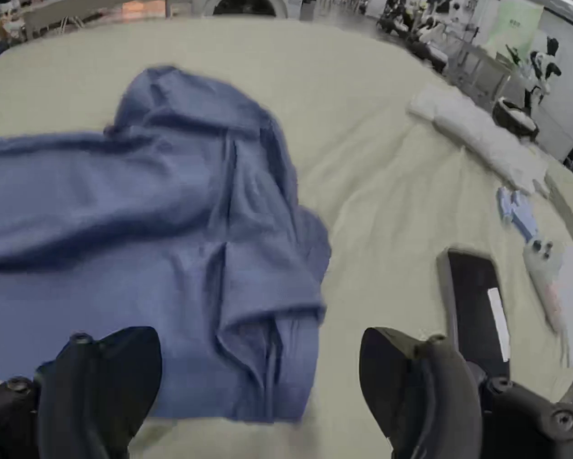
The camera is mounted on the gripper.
The depth of point (161,305) is 15.6 cm.
Measured in 3D, the distance from point (408,276) to point (450,219) is 10.6 cm.
In this image, the depth of point (348,411) is roughly 14.4 cm.
The distance between the lens and point (71,234) is 15.6 cm.
Looking through the camera, point (450,219) is about 25.9 cm away.
Looking through the camera, point (408,276) is about 21.0 cm away.
